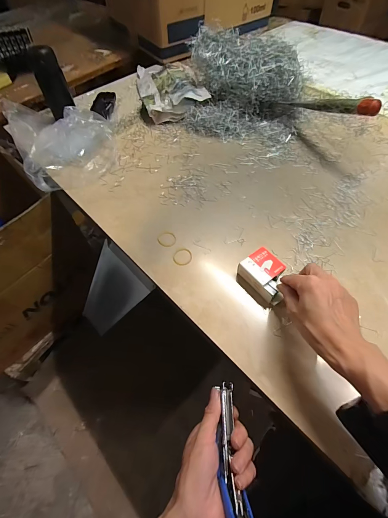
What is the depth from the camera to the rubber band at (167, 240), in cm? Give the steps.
Edges: (157, 239), (176, 239)
True size across the line of sight: about 3.5 cm
Size in pixels = 176 - 157 = 19 px
Focal length: about 260 px
Distance = focal length * true size / size in pixels = 260 * 3.5 / 19 = 47.9 cm
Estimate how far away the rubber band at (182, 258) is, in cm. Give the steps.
Edges: (172, 257), (192, 257)
True size across the line of sight: about 3.4 cm
Size in pixels = 192 - 172 = 20 px
Distance = focal length * true size / size in pixels = 260 * 3.4 / 20 = 44.2 cm
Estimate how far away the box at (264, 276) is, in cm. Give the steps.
Edges: (241, 261), (281, 300)
True size across the line of sight: about 8.8 cm
Size in pixels = sqrt((281 - 241)^2 + (300 - 261)^2) = 56 px
Distance = focal length * true size / size in pixels = 260 * 8.8 / 56 = 40.9 cm
